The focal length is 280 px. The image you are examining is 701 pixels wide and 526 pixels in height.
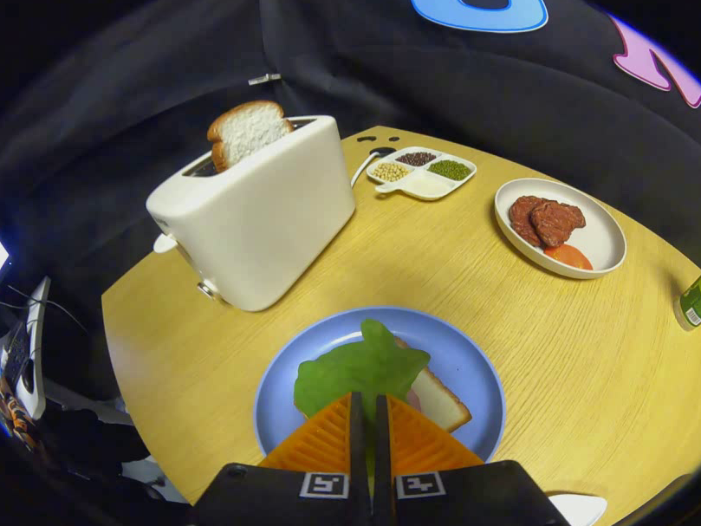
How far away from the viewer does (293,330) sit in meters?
0.279

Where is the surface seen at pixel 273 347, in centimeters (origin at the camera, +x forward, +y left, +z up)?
(26.7, 7.9, -9.5)

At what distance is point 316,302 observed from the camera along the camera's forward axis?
30.1 centimetres

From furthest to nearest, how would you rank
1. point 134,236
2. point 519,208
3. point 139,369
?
point 134,236, point 519,208, point 139,369

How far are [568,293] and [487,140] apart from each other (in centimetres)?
44.1

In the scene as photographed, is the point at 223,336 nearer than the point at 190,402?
No

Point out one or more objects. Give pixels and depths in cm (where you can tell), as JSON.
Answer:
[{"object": "leafy greens", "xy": [360, 369]}, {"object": "tomato slice", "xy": [568, 256], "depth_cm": 27.6}, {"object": "white plate", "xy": [600, 238], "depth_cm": 28.6}, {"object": "blue plate", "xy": [478, 369], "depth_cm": 19.4}, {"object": "white toaster", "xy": [262, 223], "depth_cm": 24.9}, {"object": "small divided dish", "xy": [425, 173], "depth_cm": 42.5}]

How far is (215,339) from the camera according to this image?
0.285m

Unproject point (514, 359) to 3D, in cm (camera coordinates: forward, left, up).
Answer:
(21.2, -14.7, -9.8)

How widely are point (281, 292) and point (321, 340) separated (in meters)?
0.094

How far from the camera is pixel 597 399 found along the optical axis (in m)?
0.155

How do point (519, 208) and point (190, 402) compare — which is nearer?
point (190, 402)

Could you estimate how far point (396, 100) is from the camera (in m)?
0.611

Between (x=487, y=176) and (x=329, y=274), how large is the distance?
34.0 centimetres

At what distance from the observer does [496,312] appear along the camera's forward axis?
253 millimetres

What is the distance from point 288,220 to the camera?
10.89 inches

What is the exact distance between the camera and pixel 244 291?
0.878ft

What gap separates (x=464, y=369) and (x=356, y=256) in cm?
19.8
